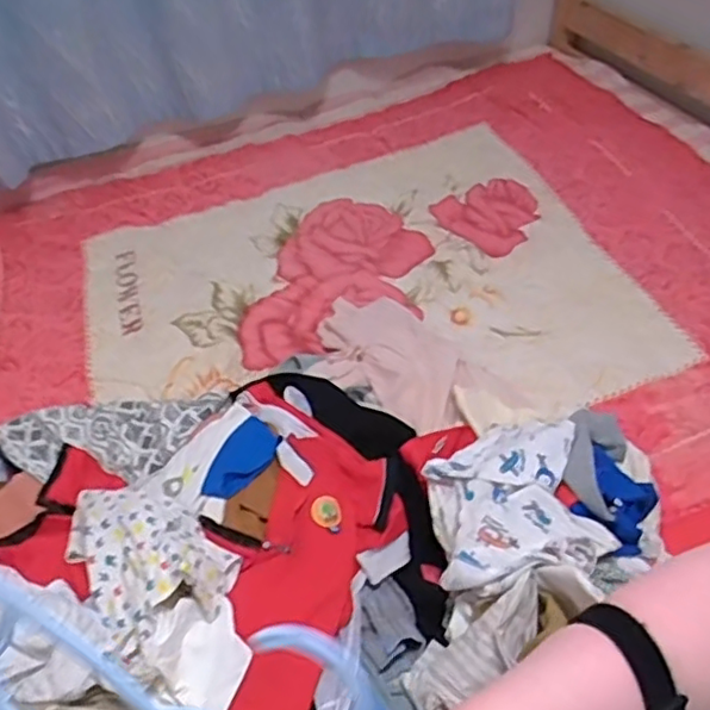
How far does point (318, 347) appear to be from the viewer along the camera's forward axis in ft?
4.610

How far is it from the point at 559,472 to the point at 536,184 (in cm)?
92.3

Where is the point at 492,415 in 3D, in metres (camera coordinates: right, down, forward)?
(0.237, 0.104, 1.198)

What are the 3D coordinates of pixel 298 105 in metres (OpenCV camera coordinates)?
(-0.156, -0.687, 1.912)

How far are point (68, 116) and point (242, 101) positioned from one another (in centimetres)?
43.7

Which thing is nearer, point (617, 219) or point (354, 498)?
point (354, 498)

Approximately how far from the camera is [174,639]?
0.833 metres

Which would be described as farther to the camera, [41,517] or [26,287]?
[26,287]

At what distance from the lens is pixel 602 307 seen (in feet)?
4.479

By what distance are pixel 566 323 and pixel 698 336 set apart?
24.4 cm

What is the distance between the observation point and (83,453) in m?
1.178

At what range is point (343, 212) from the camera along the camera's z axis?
169.1 cm

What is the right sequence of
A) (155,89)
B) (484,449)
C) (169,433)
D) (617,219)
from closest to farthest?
(484,449) → (169,433) → (617,219) → (155,89)

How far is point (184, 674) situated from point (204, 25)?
143.3 cm

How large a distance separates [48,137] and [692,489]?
1.584 meters

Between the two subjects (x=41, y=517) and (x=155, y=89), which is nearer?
(x=41, y=517)

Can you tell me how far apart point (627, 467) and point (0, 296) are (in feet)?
4.428

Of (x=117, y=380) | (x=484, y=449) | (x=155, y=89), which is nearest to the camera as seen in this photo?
(x=484, y=449)

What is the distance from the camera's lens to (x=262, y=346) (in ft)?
4.616

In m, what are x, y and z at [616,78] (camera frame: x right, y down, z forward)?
(0.706, -0.748, 1.876)

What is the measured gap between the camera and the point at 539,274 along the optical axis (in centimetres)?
146.4

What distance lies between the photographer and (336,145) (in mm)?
1852

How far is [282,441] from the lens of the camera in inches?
42.31
